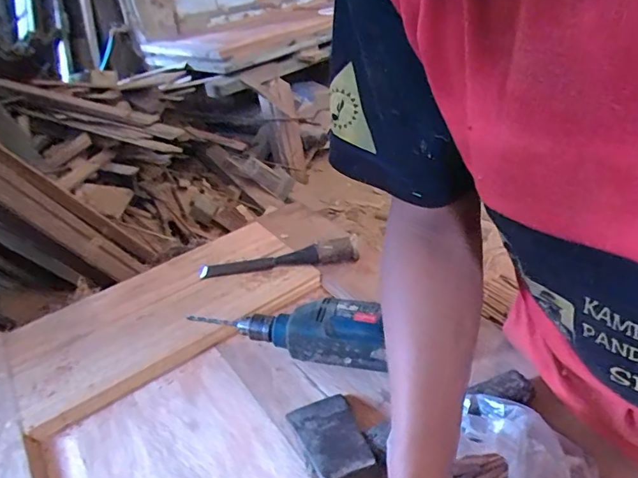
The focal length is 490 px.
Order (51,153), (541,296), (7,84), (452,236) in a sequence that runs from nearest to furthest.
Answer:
(541,296) < (452,236) < (51,153) < (7,84)

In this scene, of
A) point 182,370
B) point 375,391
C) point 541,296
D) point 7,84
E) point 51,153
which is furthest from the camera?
point 7,84

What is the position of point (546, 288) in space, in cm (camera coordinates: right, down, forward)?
(13.6, 3.0, 28.5)

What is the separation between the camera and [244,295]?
2.374 ft

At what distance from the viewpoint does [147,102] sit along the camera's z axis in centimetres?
254.9

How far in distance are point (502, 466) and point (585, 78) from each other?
36.6 cm

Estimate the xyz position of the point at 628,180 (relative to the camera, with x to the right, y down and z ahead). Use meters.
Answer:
(0.133, -0.025, 0.202)

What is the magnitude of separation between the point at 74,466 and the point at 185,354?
168 millimetres

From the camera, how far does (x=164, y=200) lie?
249.7 centimetres

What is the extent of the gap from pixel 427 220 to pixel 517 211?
131 mm

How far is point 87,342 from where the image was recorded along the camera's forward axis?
68.9cm

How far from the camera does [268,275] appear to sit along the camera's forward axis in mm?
754

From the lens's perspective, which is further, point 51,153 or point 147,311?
point 51,153

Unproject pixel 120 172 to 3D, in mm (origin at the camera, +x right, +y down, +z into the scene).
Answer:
(-934, -316, 2329)

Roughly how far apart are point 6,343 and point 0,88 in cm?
224.1

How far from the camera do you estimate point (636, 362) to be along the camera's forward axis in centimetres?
25.7

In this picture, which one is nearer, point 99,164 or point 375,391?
point 375,391

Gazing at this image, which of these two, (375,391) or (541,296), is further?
(375,391)

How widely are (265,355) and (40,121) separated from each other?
216.6cm

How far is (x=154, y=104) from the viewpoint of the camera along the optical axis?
2.551 m

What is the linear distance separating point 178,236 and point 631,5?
2381mm

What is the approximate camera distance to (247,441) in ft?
1.720

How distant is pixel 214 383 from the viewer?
59.9 cm
